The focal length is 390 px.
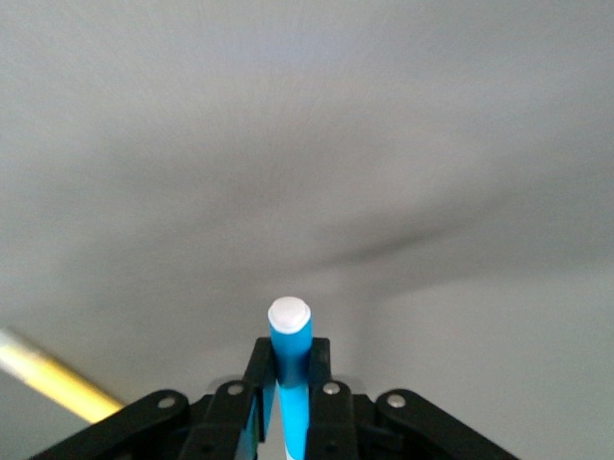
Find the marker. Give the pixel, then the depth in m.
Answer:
(288, 341), 0.140 m

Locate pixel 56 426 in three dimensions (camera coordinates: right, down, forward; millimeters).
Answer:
(-196, 154, 299)

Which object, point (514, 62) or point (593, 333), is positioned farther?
point (593, 333)

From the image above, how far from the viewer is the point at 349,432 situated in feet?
0.297

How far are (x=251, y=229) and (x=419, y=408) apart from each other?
0.412 feet

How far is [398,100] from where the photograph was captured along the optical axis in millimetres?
168

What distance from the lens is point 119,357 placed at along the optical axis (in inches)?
10.15

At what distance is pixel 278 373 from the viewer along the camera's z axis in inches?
6.04

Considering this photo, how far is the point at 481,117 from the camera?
0.171 m

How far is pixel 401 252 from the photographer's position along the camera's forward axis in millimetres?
208

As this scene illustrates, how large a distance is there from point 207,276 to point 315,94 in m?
0.117

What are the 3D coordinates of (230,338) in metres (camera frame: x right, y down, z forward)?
(-0.049, 0.069, 0.245)

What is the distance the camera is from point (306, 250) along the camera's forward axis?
8.26 inches

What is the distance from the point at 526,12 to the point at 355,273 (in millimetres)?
142

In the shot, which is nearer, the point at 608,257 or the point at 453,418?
the point at 453,418

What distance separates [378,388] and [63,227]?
221 mm

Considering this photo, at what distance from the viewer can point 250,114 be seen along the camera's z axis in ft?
0.568

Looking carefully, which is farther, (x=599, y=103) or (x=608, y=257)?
(x=608, y=257)
